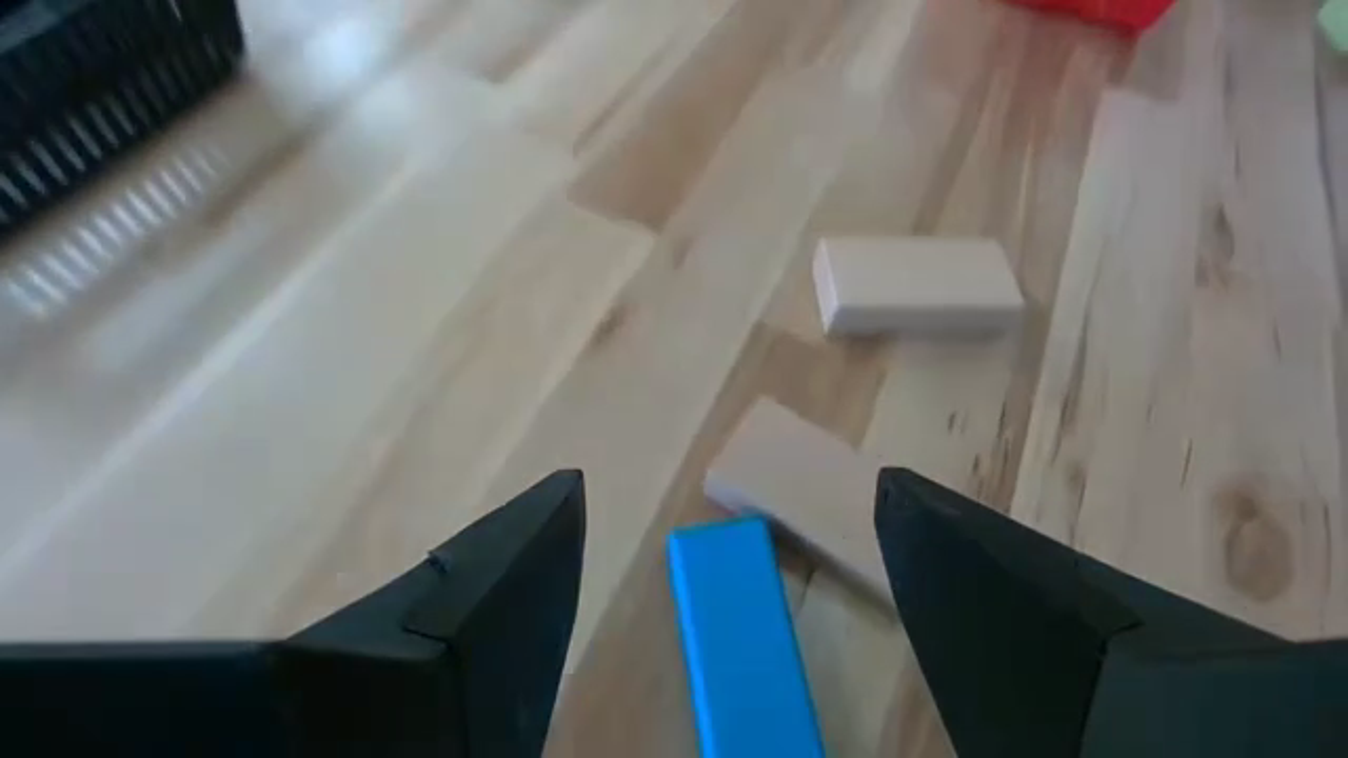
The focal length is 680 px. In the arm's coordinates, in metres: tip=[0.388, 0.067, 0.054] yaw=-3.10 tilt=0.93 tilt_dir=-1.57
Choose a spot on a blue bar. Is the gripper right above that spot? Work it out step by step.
Blue bar: pixel (738, 636)
Spot straight below the gripper: (708, 606)
Gap right in the picture ~ 0.007 m
Gap up in the picture ~ -0.007 m
Picture right, in the arm's axes = (cos(yaw), sin(yaw)) = (cos(-3.10), sin(-3.10)) = (-0.999, -0.042)
Picture up, in the arm's axes = (-sin(yaw), cos(yaw)) = (0.042, -0.999)
Move = gap right * picture right + gap up * picture up = 0.007 * (-0.999, -0.042) + (-0.007) * (0.042, -0.999) = (-0.007, 0.007) m
Target = tip + move = (0.388, 0.067) + (-0.007, 0.007) = (0.381, 0.074) m
Distance to move = sqrt((-0.007)**2 + 0.007**2) = 0.010 m
Lined up (within 0.02 m)? 0.010 < 0.02, so yes
